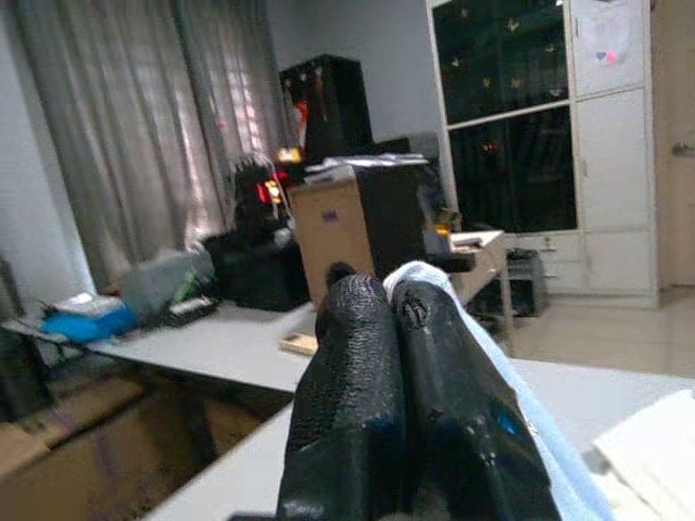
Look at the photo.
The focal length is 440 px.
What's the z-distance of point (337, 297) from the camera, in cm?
8.5 centimeters
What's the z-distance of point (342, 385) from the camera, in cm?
6.3 centimeters
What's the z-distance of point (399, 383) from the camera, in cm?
6.5 centimeters
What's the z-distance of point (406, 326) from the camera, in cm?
7.8 centimeters
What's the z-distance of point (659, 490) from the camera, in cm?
42.7 centimeters
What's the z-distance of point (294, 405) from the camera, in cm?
6.8 centimeters
